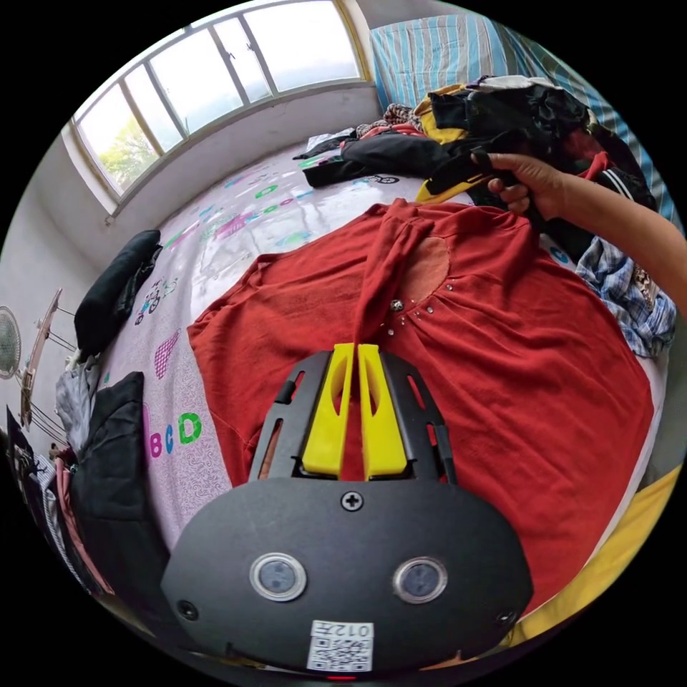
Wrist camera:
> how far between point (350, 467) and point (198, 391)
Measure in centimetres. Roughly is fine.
28 cm
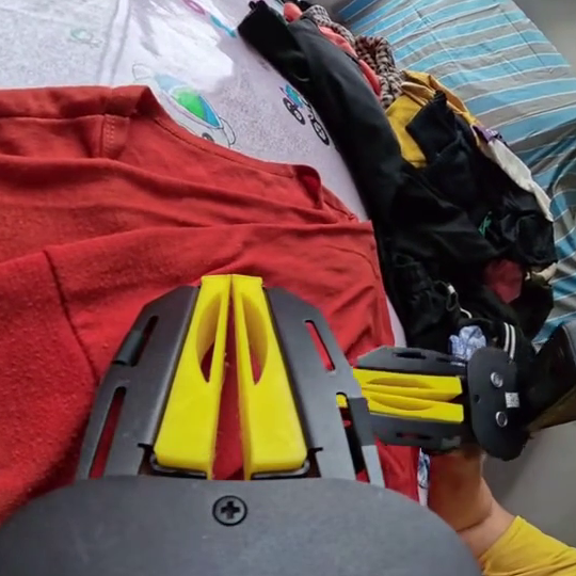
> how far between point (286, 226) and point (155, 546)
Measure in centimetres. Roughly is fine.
32 cm
